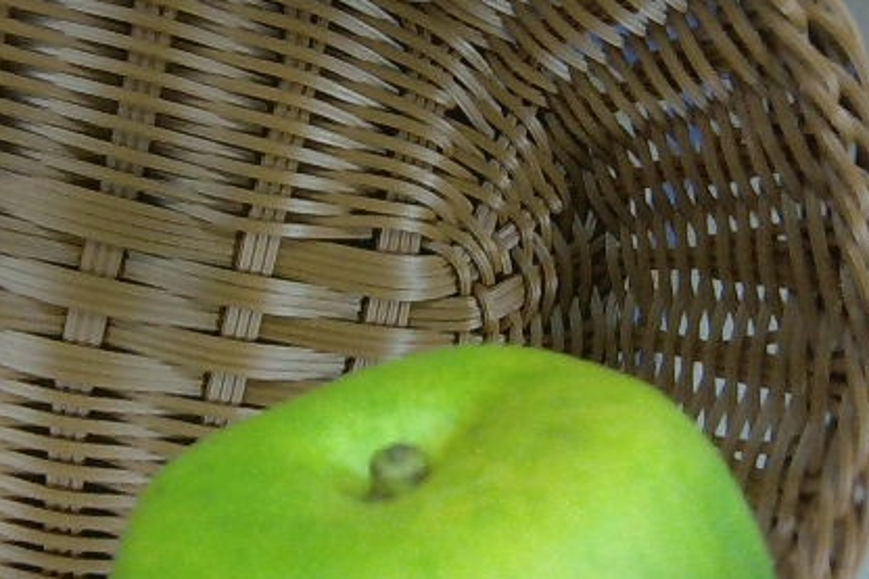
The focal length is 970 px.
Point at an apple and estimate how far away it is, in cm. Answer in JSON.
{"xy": [481, 536], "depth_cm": 12.0}
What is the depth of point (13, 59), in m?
0.212
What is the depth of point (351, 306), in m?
0.235
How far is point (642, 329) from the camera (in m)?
0.243
